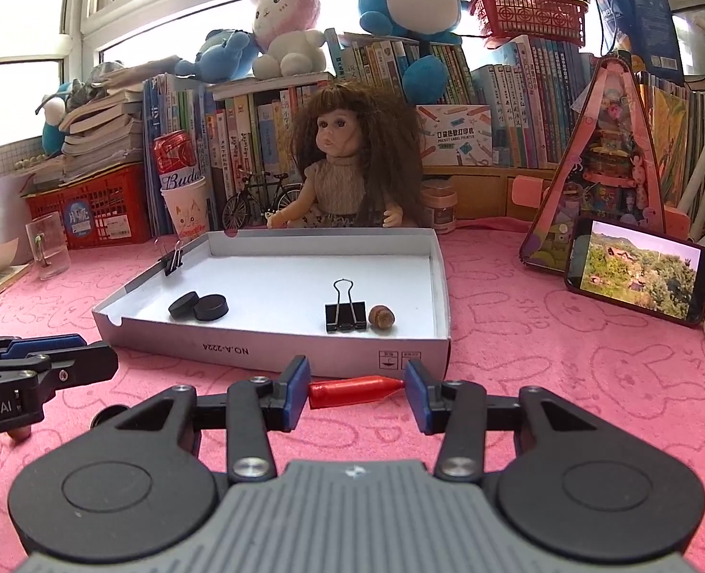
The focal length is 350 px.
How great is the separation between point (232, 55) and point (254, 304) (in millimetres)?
491

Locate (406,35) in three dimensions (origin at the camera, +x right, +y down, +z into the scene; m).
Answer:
(0.093, -0.439, 0.509)

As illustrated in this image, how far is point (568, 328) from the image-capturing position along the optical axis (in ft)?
0.89

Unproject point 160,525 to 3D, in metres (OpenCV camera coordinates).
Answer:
(-0.029, 0.036, 0.038)

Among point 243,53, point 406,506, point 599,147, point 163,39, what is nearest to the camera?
point 406,506

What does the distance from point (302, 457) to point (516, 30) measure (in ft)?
2.20

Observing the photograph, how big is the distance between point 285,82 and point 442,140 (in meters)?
0.27

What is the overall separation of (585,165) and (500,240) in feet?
0.62

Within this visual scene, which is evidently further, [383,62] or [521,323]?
[383,62]

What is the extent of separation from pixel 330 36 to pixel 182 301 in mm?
488

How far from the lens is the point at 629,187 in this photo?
292 millimetres

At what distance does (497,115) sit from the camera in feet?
1.62

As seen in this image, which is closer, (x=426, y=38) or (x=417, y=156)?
(x=417, y=156)

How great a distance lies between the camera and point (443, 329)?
24.5 cm

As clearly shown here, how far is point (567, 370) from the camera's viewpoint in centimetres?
22.3

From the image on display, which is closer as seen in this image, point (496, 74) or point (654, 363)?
point (654, 363)

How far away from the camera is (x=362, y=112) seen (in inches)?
16.45

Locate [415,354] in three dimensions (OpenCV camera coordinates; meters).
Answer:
(0.040, 0.043, 0.220)

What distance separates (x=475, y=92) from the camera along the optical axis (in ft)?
1.73

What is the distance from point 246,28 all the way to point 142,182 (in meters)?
0.41

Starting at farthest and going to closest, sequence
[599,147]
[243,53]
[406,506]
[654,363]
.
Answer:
[243,53] > [599,147] > [654,363] > [406,506]

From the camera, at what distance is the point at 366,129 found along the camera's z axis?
427 millimetres

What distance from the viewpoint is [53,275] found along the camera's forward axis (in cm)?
46.7
